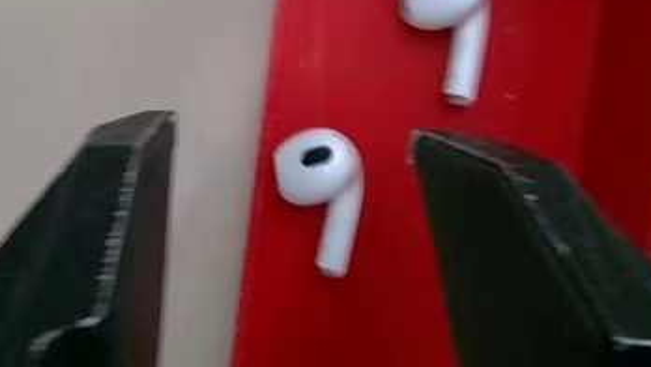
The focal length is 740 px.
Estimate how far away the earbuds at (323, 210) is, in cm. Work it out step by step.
Real size ≈ 2.8 cm
Endpoints: (312, 130), (333, 275)
Size in the image = √((333 − 312)² + (275 − 130)²) = 147 px
Depth = focal length × real size / size in the image = 740 × 2.8 / 147 = 14.1 cm
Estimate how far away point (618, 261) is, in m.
0.07
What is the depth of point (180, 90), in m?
0.15
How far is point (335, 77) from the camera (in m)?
0.15
